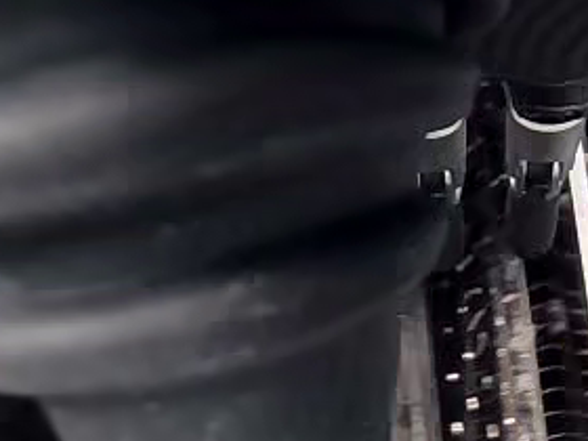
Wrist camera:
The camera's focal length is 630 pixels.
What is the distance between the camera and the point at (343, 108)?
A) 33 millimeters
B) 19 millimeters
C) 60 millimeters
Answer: C
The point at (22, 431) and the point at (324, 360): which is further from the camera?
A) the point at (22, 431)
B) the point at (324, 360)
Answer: A
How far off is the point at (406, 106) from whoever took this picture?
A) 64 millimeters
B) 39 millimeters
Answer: A
